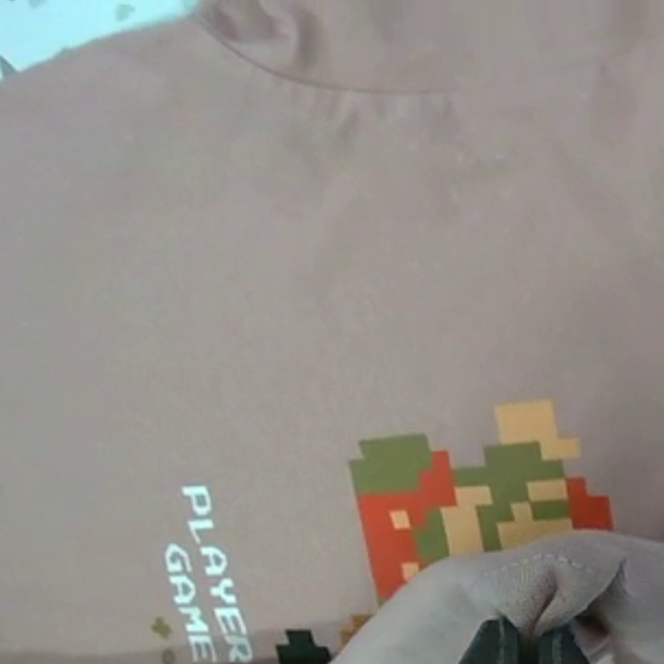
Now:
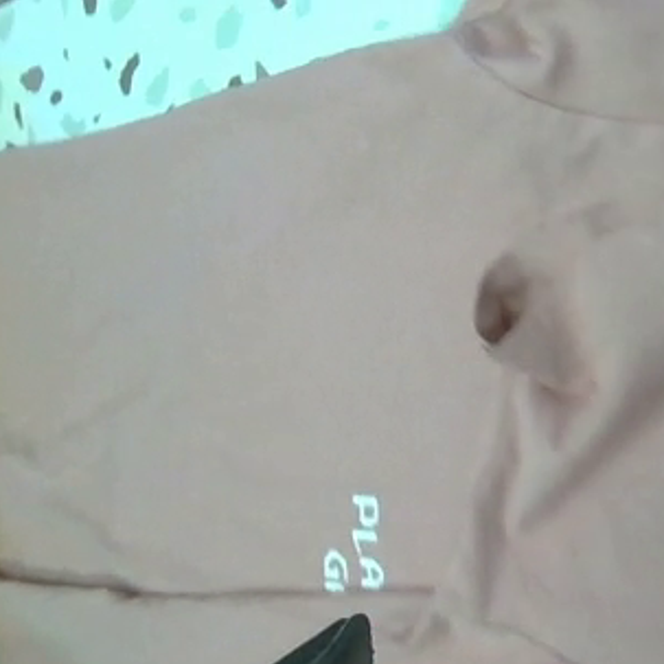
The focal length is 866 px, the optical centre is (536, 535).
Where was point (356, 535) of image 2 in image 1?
[192, 526]
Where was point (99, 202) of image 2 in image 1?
out of view
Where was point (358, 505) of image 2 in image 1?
[189, 496]
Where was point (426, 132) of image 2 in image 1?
[189, 119]
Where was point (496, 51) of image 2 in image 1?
[243, 33]
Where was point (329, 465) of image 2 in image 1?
[152, 460]
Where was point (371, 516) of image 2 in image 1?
[204, 504]
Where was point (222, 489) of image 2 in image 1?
[46, 501]
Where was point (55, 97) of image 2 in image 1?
out of view
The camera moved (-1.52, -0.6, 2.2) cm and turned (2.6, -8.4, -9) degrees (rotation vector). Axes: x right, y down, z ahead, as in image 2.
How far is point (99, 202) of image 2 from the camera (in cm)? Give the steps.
In image 1: out of view, so can't triangulate
Depth ≈ 41.4 cm
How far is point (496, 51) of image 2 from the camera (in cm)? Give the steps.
In image 1: (243, 33)
Lens distortion: too large to triangulate
Depth ≈ 28.7 cm
